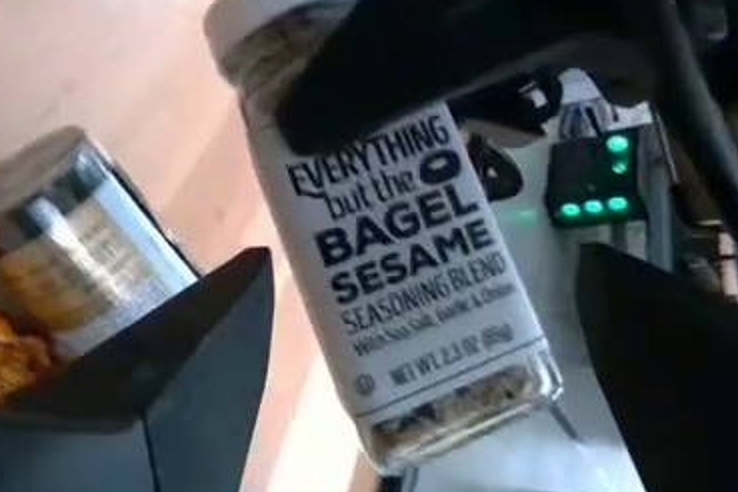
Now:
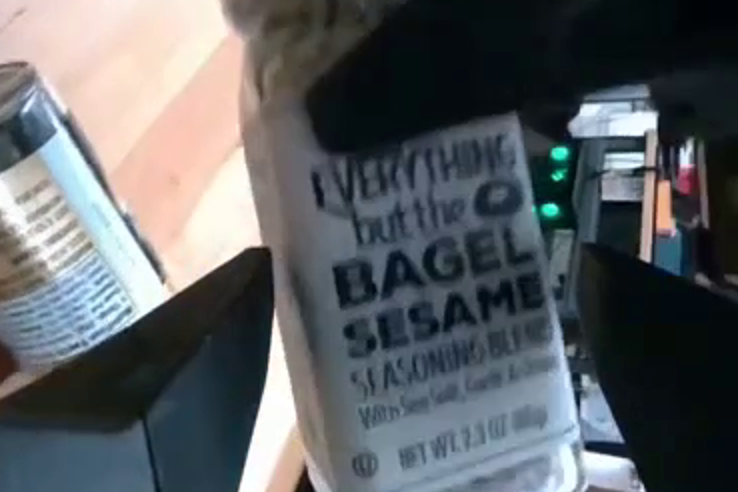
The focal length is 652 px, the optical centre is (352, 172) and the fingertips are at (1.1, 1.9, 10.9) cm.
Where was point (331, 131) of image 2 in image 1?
[296, 135]
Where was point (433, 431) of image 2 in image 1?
[415, 353]
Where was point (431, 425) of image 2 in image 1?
[413, 348]
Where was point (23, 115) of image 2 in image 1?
[77, 168]
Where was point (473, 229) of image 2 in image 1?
[421, 192]
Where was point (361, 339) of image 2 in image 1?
[345, 288]
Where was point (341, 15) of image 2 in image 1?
[297, 53]
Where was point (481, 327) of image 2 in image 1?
[441, 267]
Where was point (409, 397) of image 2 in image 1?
[391, 327]
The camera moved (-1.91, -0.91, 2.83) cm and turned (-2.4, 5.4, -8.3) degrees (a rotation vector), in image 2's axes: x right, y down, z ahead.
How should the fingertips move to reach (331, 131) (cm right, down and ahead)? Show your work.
In image 1: (296, 135)
Lens distortion: small
With the camera's turn undone = (296, 135) rotated by (2.4, -5.4, 8.3) degrees = (241, 95)
Disparity in x = 241 - 331 = -90 px
Pixels from centre = 241 - 352 = -111 px
Depth = (focal length · move right - pixels from centre · move ahead) / disparity = (652 · (-1.91) - (-111) · 2.83) / (-90) = (-1245.32 - (-314.13)) / (-90) = -931.19 / (-90) = 10.3 cm
Right of the camera = (x - centre x) · depth / focal length = (331 - 352) · 10.3 / 652 = -0.3 cm
Down from the camera = (y - centre y) · depth / focal length = (131 - 172) · 10.3 / 652 = -0.6 cm
From the fingertips = (right, down, depth) - fingertips = (-0.3, -0.6, 10.3) - (1.1, 1.9, 10.9) = (-1.4, -2.5, -0.6) cm
Is that point where the fingertips would close? no
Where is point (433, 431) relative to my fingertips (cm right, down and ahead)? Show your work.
In image 1: (415, 353)
Lens distortion: small
With the camera's turn undone = (415, 353) rotated by (2.4, -5.4, 8.3) degrees = (329, 326)
Disparity in y = 326 - 431 = -105 px
Pixels from centre = 326 - 172 = 154 px
Depth = (focal length · move down - pixels from centre · move ahead) / disparity = (652 · (-0.91) - 154 · 2.83) / (-105) = (-593.32 - 435.82) / (-105) = -1029.14 / (-105) = 9.8 cm
Right of the camera = (x - centre x) · depth / focal length = (433 - 352) · 9.8 / 652 = 1.2 cm
Down from the camera = (y - centre y) · depth / focal length = (431 - 172) · 9.8 / 652 = 3.9 cm
From the fingertips = (right, down, depth) - fingertips = (1.2, 3.9, 9.8) - (1.1, 1.9, 10.9) = (0.1, 2.0, -1.1) cm
Is that point where the fingertips would close? maybe
